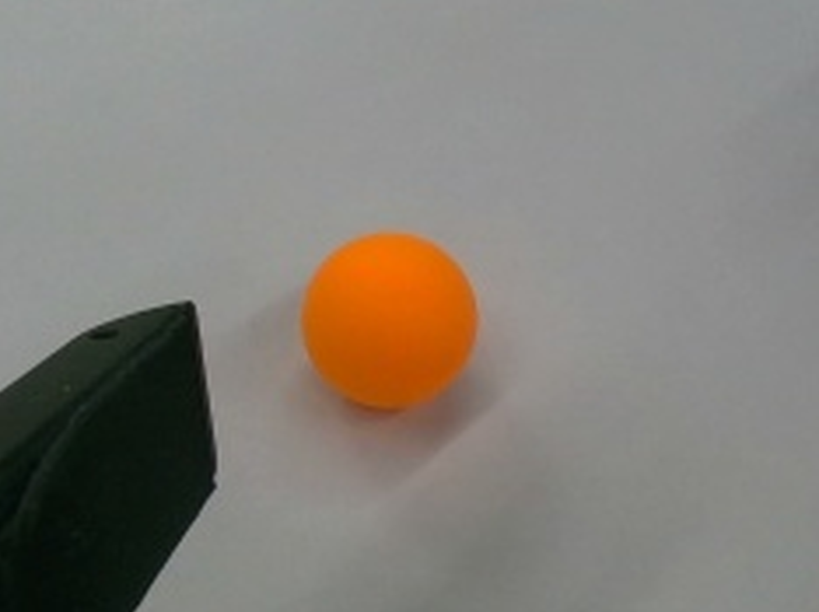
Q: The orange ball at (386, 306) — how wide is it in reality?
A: That'd be about 3.9 cm.
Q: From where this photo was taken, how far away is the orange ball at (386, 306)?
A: Roughly 16.3 cm.
